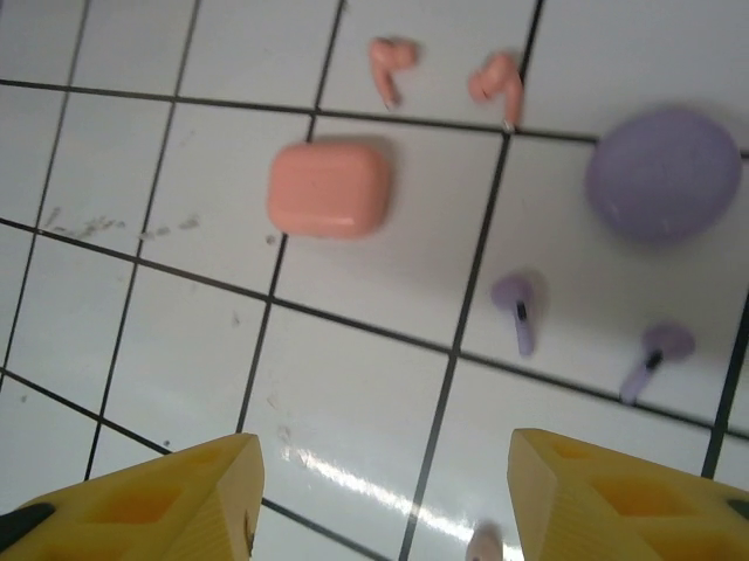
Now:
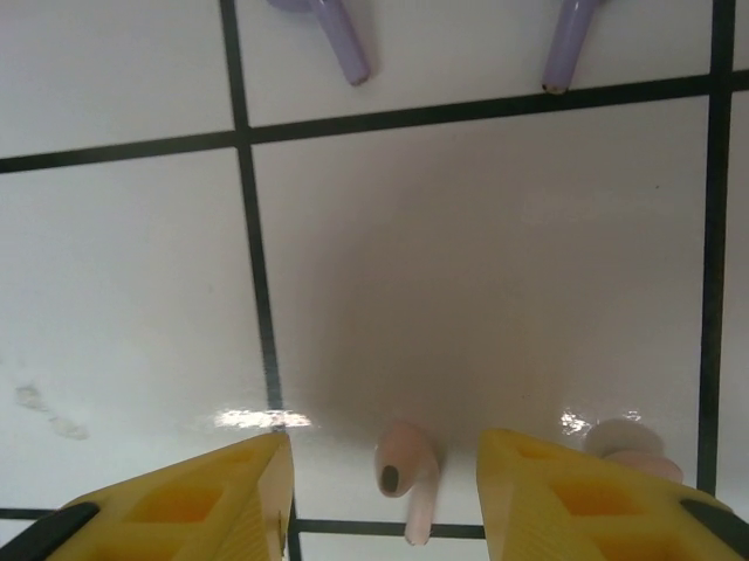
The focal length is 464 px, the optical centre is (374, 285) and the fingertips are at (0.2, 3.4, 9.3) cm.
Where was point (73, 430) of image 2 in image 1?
[299, 460]
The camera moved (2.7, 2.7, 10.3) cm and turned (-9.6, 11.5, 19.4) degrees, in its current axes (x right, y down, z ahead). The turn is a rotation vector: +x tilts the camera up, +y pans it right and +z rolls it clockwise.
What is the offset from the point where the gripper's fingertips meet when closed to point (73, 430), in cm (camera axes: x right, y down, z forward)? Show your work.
In image 1: (299, 460)
Lens distortion: small
Without the rotation = (299, 460) rotated by (9.6, -11.5, -19.4) degrees = (258, 412)
Disparity in x = 258 − 73 = 185 px
Pixels from centre = 258 − 374 = -116 px
Depth = (focal length × move right − pixels from centre × move ahead) ÷ disparity = (464 × 2.7 − (-116) × 10.3) ÷ 185 = (1252.8 − (-1194.8)) ÷ 185 = 2447.6 ÷ 185 = 13.2 cm
Right of the camera ≈ -8.7 cm
Down from the camera ≈ 4.2 cm
Offset = (right, down, depth) − fingertips = (-8.7, 4.2, 13.2) − (0.2, 3.4, 9.3) = (-8.9, 0.8, 3.9) cm
If I closed now, would that point be between the fingertips? no
